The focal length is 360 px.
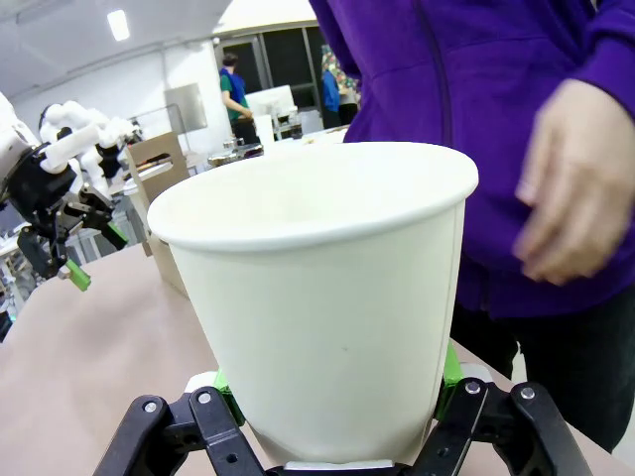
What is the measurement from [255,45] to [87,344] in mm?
6179

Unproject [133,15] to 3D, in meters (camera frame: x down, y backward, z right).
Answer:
(-2.653, -3.150, -2.123)

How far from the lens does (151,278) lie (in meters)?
0.575

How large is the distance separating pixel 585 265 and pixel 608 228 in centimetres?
3.1

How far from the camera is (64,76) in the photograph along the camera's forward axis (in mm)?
4327

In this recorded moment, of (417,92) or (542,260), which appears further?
(417,92)

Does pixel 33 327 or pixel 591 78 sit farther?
pixel 33 327

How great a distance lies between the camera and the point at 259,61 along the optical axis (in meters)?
5.533

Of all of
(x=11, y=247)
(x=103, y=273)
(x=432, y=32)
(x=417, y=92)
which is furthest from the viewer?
(x=11, y=247)

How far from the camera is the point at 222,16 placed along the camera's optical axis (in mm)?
4319

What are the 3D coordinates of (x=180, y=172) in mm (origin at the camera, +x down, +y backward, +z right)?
(-103, -470, -192)

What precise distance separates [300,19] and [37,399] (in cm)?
637.3

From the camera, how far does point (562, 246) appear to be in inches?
7.89

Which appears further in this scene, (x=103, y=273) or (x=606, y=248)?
(x=103, y=273)

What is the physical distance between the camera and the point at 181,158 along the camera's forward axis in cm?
46.8

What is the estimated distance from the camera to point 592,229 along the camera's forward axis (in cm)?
18.2

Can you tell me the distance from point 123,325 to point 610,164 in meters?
0.555

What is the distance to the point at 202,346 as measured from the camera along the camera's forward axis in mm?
373

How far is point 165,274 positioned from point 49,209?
0.781 feet

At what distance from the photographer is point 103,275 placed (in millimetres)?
638

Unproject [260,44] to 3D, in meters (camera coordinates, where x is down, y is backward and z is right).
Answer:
(-3.443, -5.441, -0.982)

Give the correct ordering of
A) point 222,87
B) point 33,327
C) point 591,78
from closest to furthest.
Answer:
point 591,78, point 33,327, point 222,87

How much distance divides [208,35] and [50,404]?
620.4 cm
